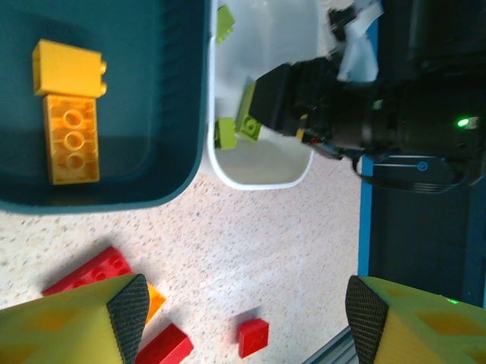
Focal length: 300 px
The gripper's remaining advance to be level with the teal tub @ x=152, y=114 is 8.3 inches.
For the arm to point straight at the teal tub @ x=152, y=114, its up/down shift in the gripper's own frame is 0.1 inches up.
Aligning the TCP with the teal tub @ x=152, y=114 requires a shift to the left.
